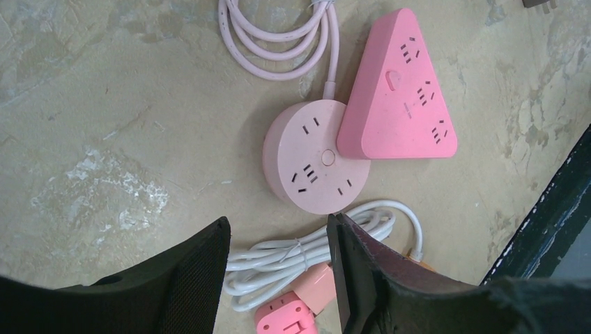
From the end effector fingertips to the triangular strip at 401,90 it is 16.9 cm.
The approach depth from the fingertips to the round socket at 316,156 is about 9.7 cm.
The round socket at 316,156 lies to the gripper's right.
